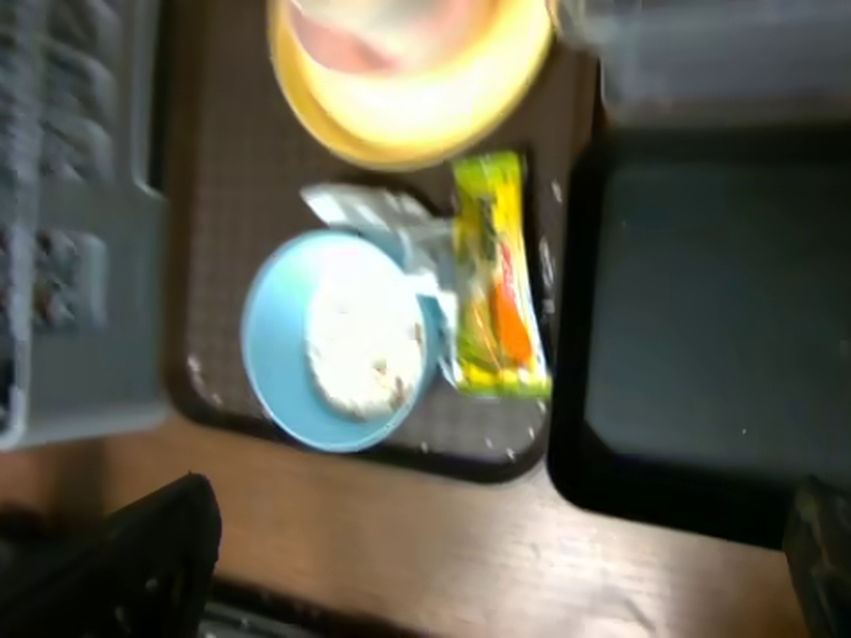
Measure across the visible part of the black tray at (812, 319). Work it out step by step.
Actual size ≈ 17.0 cm
Opposite edges: (807, 128), (807, 474)
Apparent size = 474 − 128 = 346 px
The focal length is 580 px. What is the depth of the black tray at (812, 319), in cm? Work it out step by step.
Depth = focal length × actual size ÷ apparent size = 580 × 17.0 ÷ 346 = 28.5 cm
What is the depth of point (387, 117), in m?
0.353
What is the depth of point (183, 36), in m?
0.413
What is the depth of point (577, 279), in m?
0.320
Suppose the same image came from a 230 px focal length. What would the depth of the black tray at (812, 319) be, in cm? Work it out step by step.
Depth = focal length × actual size ÷ apparent size = 230 × 17.0 ÷ 346 = 11.3 cm
